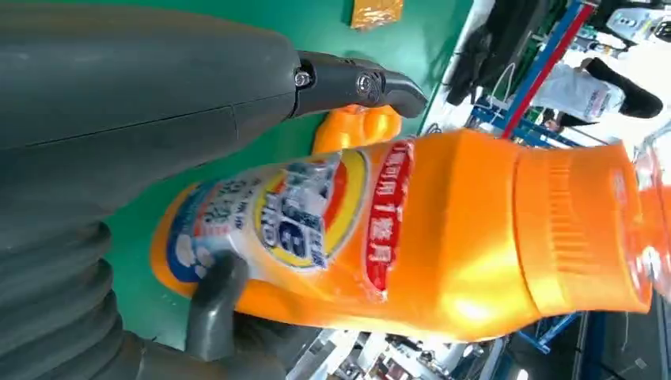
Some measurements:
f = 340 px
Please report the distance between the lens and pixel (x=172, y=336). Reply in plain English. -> Its depth is about 44.2 cm.
